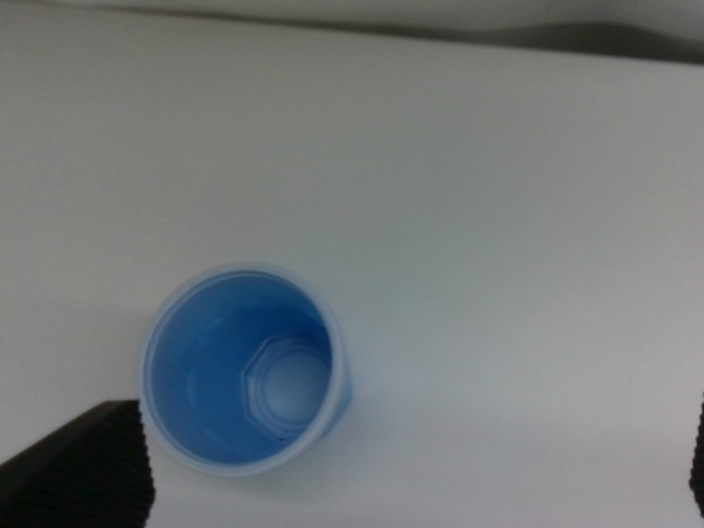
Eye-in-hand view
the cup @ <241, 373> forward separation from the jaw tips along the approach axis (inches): 6.4
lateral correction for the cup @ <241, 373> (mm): left 79
